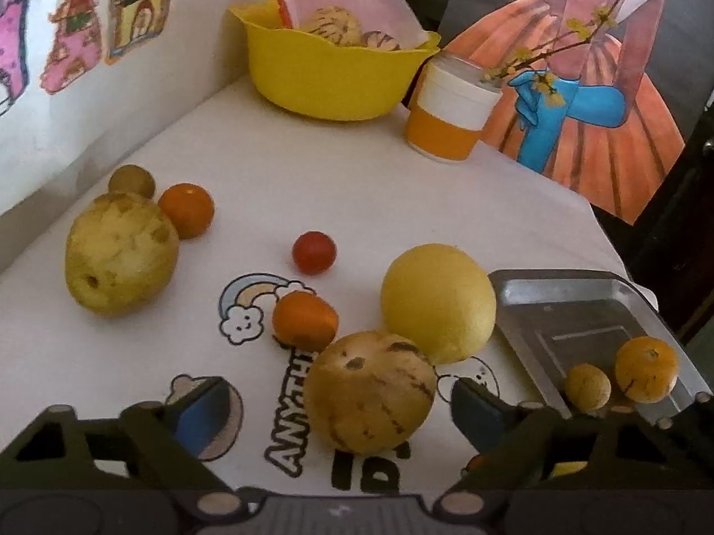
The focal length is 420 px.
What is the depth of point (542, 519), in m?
0.052
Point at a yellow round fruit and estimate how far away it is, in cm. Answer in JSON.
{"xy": [438, 299], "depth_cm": 17.9}
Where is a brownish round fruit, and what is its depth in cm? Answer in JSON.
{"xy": [369, 390], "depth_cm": 13.7}
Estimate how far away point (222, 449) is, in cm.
14.6
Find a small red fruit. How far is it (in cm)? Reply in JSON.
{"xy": [313, 251], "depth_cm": 22.3}
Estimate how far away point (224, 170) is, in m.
0.288
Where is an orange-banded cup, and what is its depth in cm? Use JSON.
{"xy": [453, 105], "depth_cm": 37.5}
